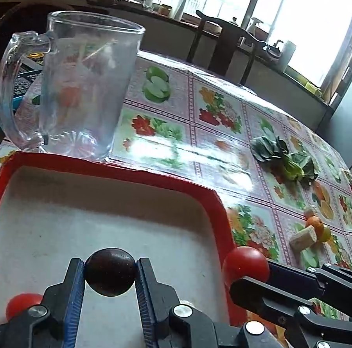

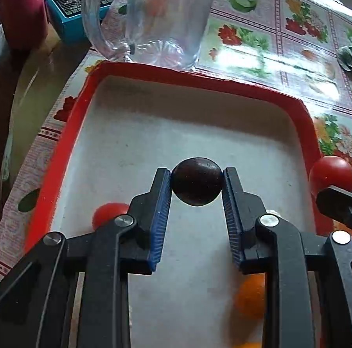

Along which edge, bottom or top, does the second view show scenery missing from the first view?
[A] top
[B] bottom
B
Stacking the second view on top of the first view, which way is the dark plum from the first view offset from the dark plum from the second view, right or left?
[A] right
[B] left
B
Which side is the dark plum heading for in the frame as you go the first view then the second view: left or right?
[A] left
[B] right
B
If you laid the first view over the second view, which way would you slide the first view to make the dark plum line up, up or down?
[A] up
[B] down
A
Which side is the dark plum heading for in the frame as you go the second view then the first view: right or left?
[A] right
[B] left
B
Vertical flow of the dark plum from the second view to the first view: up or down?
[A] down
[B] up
A
